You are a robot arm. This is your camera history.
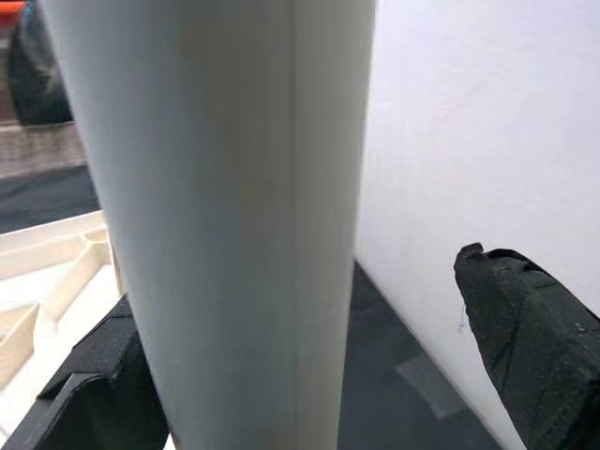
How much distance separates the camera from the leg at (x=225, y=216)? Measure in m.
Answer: 0.043 metres.
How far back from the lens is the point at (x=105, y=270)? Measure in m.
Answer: 0.463 metres.
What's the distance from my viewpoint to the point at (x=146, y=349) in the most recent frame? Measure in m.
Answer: 0.060 metres.
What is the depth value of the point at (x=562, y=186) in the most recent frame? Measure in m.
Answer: 0.233 metres.
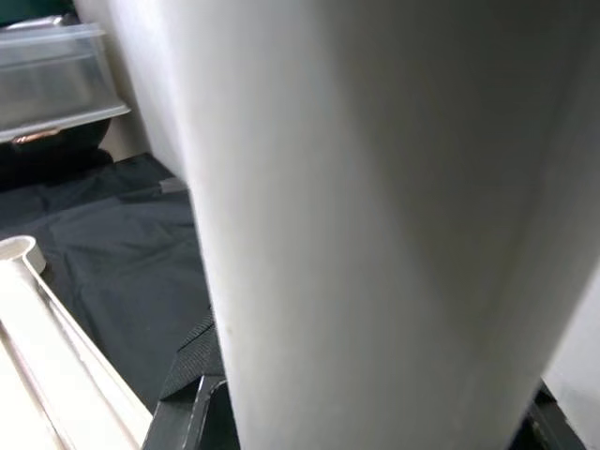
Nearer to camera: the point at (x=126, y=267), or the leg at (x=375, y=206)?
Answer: The leg at (x=375, y=206).
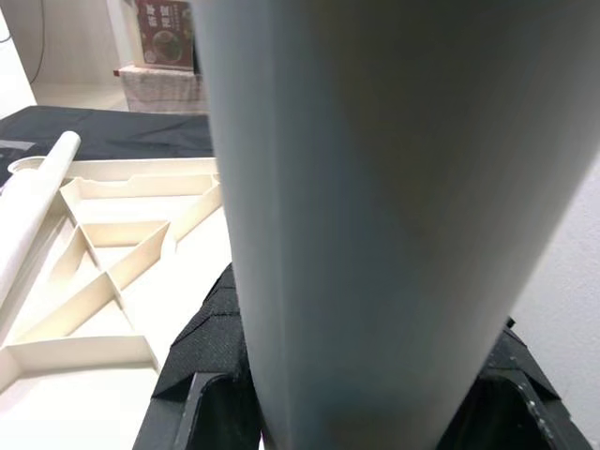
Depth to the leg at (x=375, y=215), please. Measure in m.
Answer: 0.043 metres.
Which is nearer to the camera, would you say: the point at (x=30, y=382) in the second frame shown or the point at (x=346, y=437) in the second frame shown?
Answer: The point at (x=346, y=437) in the second frame shown.
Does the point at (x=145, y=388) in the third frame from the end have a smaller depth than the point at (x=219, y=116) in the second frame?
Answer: Nope.
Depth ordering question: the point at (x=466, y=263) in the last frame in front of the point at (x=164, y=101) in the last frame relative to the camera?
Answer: Yep.
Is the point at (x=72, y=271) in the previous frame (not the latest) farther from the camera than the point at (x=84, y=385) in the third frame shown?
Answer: Yep.
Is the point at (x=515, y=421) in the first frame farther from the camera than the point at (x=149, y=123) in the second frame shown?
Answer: Nope.
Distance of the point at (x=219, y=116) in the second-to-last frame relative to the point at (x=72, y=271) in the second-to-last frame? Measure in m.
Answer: 0.476 metres.
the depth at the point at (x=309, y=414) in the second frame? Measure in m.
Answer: 0.061 metres.
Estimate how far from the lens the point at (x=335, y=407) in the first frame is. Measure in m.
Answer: 0.068 metres.
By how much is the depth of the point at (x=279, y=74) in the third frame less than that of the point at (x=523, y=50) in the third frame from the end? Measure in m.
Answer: 0.200 metres.
